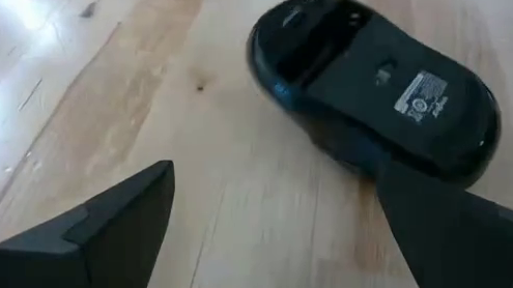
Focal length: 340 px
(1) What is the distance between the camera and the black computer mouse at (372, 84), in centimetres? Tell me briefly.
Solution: In this image, the depth of the black computer mouse at (372, 84) is roughly 12.9 cm.
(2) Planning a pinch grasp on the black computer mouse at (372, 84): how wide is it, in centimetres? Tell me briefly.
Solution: The black computer mouse at (372, 84) measures 6.0 cm across.
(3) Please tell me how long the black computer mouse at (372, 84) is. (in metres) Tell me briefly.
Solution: The estimated length of the black computer mouse at (372, 84) is 0.105 m.
